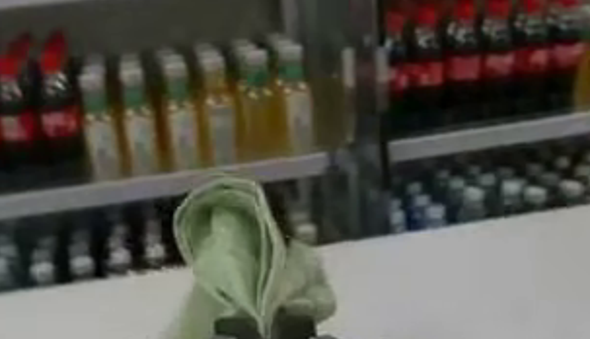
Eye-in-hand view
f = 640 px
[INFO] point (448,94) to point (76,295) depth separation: 2.2 feet
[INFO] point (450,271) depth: 2.0 feet
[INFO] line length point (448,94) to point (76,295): 2.9 feet
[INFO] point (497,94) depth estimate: 4.2 feet
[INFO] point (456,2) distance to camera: 4.5 feet
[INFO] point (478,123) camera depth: 4.2 feet
